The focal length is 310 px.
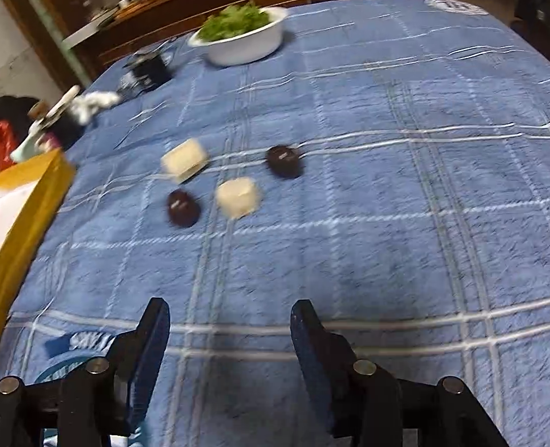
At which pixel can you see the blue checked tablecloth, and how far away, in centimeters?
(436, 230), 17.0 centimeters

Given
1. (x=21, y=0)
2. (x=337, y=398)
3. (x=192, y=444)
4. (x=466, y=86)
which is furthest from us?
(x=21, y=0)

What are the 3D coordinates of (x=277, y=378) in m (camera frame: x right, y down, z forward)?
(0.003, 0.076, 0.140)

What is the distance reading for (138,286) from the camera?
7.82 inches

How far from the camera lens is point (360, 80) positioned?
0.953 feet

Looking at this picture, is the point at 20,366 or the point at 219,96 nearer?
the point at 20,366

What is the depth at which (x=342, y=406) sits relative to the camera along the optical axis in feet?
0.21

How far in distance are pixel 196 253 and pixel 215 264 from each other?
0.02 metres

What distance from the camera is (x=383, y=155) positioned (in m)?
0.22

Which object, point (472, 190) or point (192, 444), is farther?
point (472, 190)

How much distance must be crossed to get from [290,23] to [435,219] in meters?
0.44

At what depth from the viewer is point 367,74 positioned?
0.29 meters

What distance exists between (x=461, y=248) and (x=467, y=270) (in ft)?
0.05

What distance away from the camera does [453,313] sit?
0.452 ft

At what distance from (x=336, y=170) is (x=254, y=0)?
3.378 feet

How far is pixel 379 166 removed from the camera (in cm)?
21.3

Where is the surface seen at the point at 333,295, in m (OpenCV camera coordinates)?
(0.032, 0.038, 0.162)

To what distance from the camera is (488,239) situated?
0.15 meters
